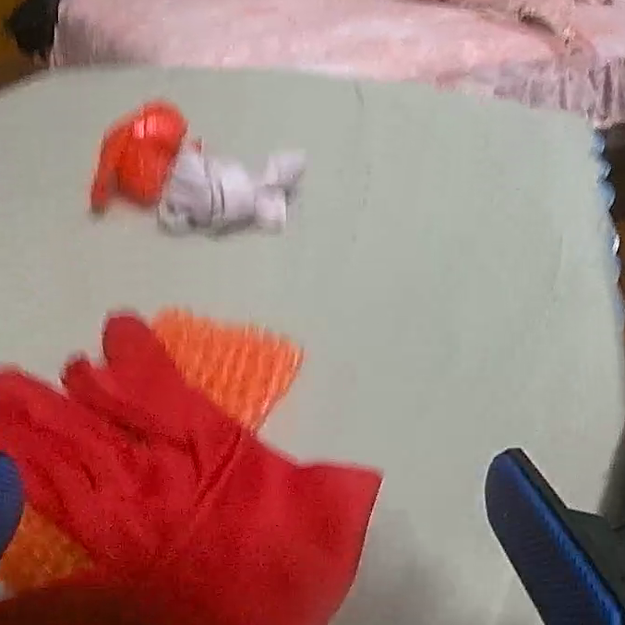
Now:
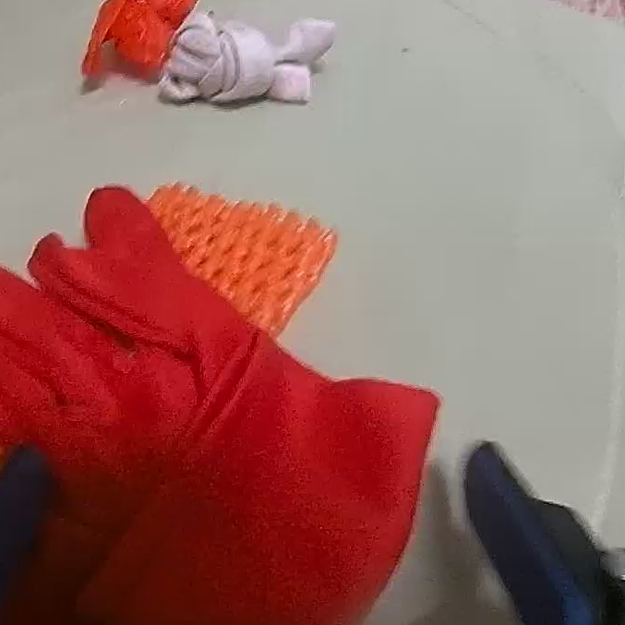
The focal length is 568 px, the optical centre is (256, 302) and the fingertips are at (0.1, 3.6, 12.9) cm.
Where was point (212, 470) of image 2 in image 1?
[209, 530]
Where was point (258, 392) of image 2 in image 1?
[242, 473]
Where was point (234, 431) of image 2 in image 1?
[224, 502]
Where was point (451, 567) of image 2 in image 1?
[391, 600]
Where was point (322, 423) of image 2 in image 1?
[291, 495]
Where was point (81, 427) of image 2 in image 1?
[109, 502]
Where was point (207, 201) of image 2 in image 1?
[200, 323]
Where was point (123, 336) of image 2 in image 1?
[138, 432]
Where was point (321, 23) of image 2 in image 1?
[294, 156]
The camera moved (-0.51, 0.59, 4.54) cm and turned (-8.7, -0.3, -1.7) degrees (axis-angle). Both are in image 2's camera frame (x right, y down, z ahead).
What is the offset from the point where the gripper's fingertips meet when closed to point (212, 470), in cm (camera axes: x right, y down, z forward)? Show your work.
Match in image 1: (209, 530)
Lens distortion: too large to triangulate
Estimated depth: about 11.0 cm
Right of the camera: about -0.9 cm
Down from the camera: about 3.4 cm
Offset = (right, down, depth) - fingertips = (-0.9, 3.4, 11.0) - (0.1, 3.6, 12.9) = (-1.0, -0.2, -1.9) cm
Would closing now pinch that exact spot? yes
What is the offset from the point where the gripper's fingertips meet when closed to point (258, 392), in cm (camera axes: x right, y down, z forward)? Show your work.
Match in image 1: (242, 473)
Lens distortion: too large to triangulate
Estimated depth: about 12.6 cm
Right of the camera = (x - centre x) * depth / focal length = (258 - 256) * 12.6 / 568 = 0.0 cm
Down from the camera = (y - centre y) * depth / focal length = (392 - 302) * 12.6 / 568 = 2.0 cm
Offset = (right, down, depth) - fingertips = (0.0, 2.0, 12.6) - (0.1, 3.6, 12.9) = (-0.1, -1.6, -0.3) cm
Would closing now pinch that exact spot? maybe
